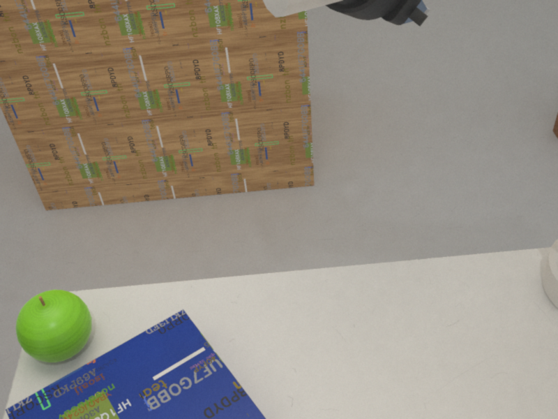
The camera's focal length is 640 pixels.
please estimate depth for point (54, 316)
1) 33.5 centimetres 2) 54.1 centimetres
2) 54.1 centimetres
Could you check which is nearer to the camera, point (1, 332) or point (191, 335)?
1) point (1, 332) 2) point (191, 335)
2) point (191, 335)
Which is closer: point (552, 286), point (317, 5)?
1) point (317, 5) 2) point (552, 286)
1) point (317, 5)
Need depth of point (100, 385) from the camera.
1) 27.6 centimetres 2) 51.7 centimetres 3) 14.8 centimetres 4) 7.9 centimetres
2) 51.7 centimetres
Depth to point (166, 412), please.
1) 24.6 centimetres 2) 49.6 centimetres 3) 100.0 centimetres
2) 49.6 centimetres
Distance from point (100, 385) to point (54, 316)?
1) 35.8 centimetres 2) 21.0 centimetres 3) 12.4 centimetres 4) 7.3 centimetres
4) 7.3 centimetres
